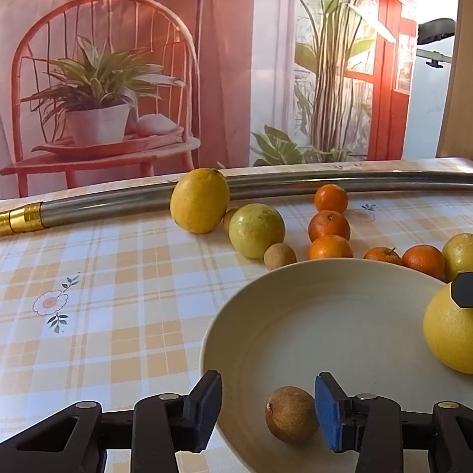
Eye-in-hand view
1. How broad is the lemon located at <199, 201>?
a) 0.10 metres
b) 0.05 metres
b)
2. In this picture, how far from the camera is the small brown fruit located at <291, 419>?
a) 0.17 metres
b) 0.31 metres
a)
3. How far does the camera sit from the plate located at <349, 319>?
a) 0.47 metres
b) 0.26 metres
b)
